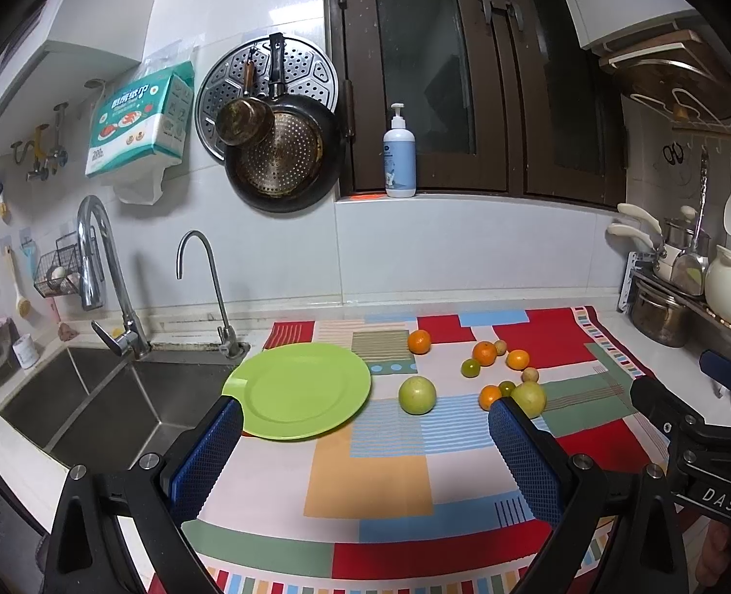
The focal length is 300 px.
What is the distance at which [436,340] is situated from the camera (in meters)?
0.533

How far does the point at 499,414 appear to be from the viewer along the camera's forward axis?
99 millimetres

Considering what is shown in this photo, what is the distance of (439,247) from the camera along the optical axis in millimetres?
567

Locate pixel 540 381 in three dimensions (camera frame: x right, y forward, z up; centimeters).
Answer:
(27.5, 39.5, -12.8)

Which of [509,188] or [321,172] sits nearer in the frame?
[321,172]

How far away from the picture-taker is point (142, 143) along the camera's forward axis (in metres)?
0.365

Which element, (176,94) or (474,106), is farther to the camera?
(474,106)

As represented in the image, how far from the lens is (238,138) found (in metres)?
0.408

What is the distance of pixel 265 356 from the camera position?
480 mm

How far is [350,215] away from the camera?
21.51 inches

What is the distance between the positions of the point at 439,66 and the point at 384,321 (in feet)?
1.879

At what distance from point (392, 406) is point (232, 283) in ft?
1.408

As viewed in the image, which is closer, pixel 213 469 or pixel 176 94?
pixel 213 469

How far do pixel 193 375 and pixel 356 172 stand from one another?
537mm

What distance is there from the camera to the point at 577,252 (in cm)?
55.7

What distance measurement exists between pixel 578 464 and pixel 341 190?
23.82 inches

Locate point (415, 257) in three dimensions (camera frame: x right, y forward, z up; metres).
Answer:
(0.097, 0.575, 0.078)

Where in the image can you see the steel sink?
(88, 401)
